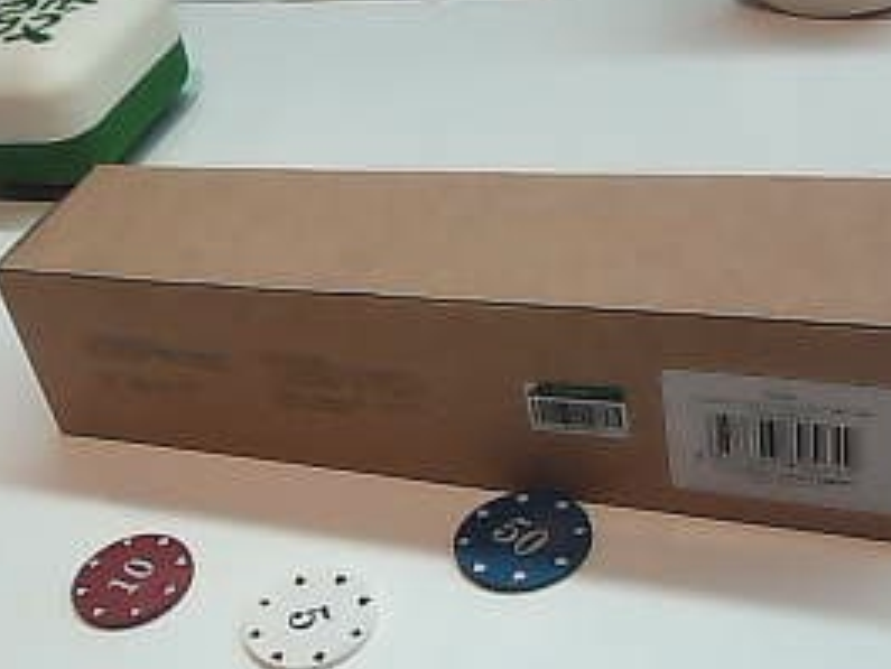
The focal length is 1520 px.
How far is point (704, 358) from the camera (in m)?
0.383
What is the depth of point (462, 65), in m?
0.644
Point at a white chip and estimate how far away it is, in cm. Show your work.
Location: (307, 623)
Opposite edges: (260, 665), (362, 583)
Size in the image = √((362 - 260)² + (665 - 583)²) = 131 px
True size ≈ 3.8 cm
Depth = focal length × true size / size in the image = 1520 × 3.8 / 131 = 44.1 cm
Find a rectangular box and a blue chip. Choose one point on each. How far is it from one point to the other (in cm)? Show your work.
Rectangular box: at (499, 341), depth ≈ 41.0 cm
Blue chip: at (522, 539), depth ≈ 42.9 cm
Gap across the image ≈ 5.4 cm
Depth gap = 42.9 - 41.0 = 1.9 cm
Straight-line distance = √(gap across the image² + depth gap²) = √(5.4² + 1.9²) = 5.7 cm
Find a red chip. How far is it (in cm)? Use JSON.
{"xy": [129, 583], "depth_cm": 46.2}
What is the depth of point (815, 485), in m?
0.392
